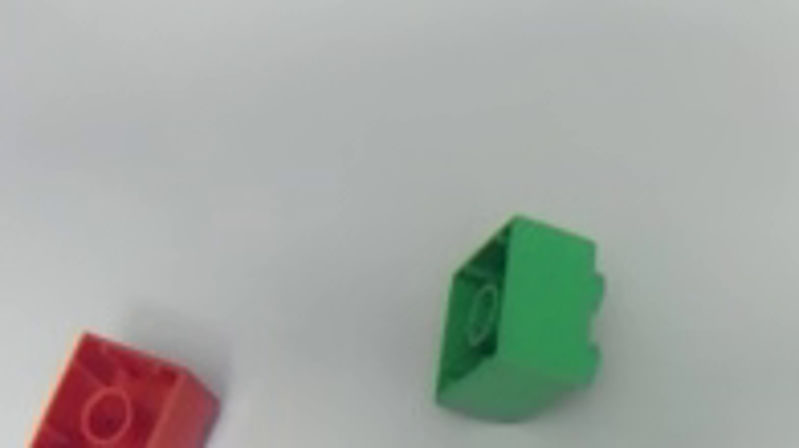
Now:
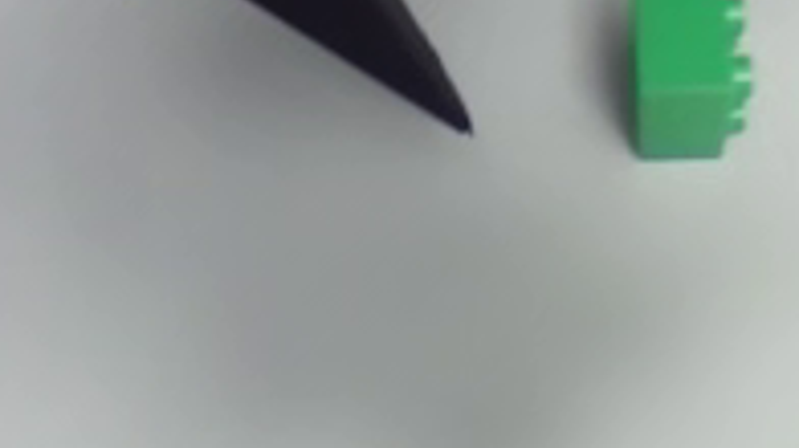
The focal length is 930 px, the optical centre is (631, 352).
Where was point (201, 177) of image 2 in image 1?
[129, 196]
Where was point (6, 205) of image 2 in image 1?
out of view
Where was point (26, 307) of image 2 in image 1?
out of view
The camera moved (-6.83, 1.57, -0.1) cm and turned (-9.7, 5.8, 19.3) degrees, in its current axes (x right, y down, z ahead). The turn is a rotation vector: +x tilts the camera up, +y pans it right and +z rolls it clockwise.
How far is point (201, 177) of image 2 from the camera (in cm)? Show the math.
Match in image 1: (129, 196)
Lens distortion: too large to triangulate
Estimated depth ≈ 20.7 cm
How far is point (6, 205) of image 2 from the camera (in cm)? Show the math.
Match in image 1: out of view, so can't triangulate
Estimated depth ≈ 20.7 cm
